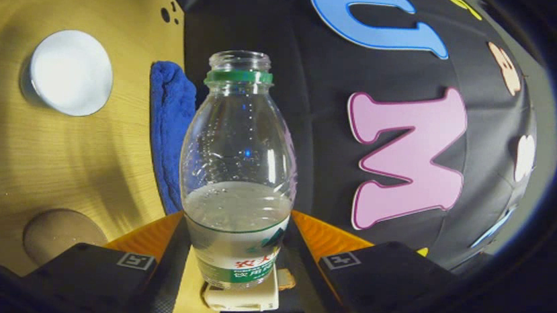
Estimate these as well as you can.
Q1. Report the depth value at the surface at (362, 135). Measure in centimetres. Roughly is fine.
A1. ~47 cm.

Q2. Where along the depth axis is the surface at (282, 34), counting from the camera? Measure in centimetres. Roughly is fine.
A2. ~43 cm.

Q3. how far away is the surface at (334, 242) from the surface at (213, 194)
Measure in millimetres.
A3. ~69 mm.

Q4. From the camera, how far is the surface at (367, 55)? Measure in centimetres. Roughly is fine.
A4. ~43 cm.

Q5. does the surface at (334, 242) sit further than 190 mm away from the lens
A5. No.

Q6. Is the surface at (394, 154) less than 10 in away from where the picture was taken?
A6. No.

